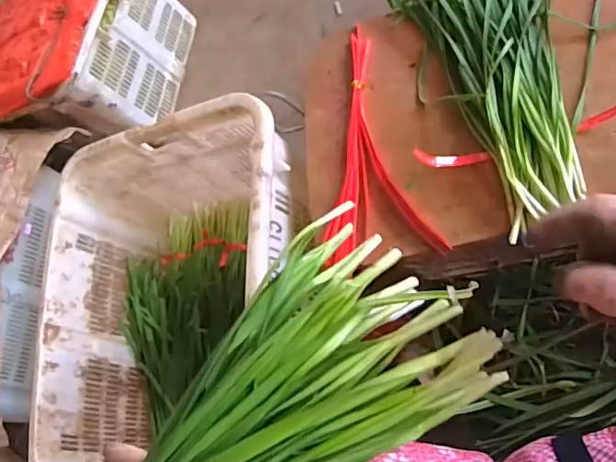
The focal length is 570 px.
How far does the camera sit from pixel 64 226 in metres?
1.01

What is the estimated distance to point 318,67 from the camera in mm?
841

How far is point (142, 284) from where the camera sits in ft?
3.56

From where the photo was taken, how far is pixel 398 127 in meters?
0.73

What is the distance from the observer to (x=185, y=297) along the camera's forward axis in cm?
104.7

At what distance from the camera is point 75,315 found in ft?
3.25

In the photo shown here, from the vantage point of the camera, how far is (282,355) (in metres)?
0.36

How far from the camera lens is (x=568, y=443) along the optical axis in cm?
51.9
